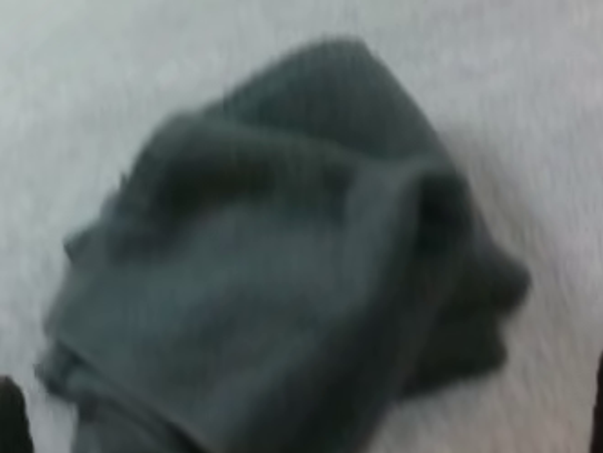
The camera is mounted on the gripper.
**How far away does the spot at pixel (257, 259) sit from the point where this was shot? Use metres. Roughly is fine. Reply in plain English.**
I'd estimate 0.41 metres.

**Let me know whether the towel at pixel (278, 271) is farther from the camera than 0.7 metres. (yes/no)**
no

**The spot at pixel (322, 31): more than 0.31 metres from the lens or not? (yes/no)**
yes

**How far is it from the spot at pixel (507, 406) over to the towel at pixel (278, 271)? Use metres. Roughly is fine. Reply in plain English.**
The distance is about 0.09 metres.

**What distance separates the spot at pixel (507, 406) from the camera? Use metres. Roughly is fine. Reply in plain English.**
It's about 0.40 metres away.

**Work out how far the spot at pixel (88, 446) is from the camera's viewpoint. Use metres. Roughly is fine. Reply in plain English.**
Around 0.42 metres.

**What's the distance from my viewpoint to the spot at pixel (37, 228)? Use metres. Roughly is fine. Reply in plain English.**
The spot at pixel (37, 228) sits about 0.51 metres away.

